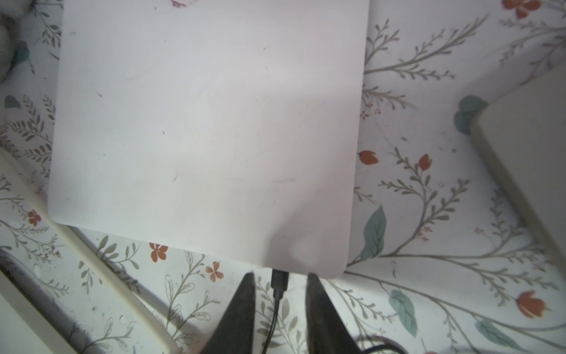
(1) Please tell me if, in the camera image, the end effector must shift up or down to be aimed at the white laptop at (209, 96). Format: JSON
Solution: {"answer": "up"}
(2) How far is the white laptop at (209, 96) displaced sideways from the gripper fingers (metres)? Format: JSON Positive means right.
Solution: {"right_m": -0.042}
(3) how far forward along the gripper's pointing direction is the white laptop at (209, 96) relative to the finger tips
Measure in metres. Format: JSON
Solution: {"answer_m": 0.057}
